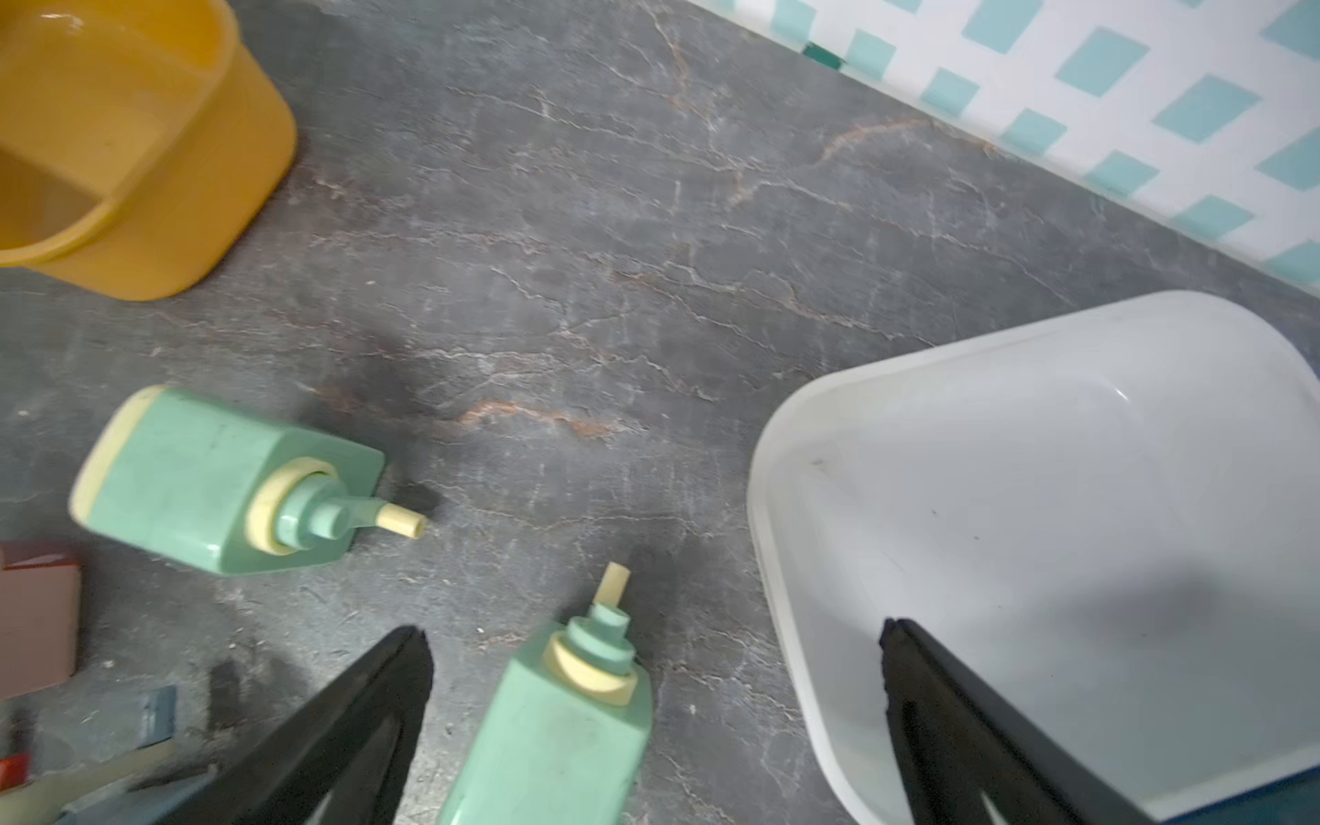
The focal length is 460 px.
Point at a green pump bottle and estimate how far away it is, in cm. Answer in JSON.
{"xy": [564, 735], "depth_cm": 14.9}
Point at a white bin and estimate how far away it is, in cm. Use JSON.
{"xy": [1070, 464], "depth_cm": 24.7}
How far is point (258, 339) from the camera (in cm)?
26.2
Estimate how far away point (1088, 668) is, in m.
0.222
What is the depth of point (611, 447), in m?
0.249
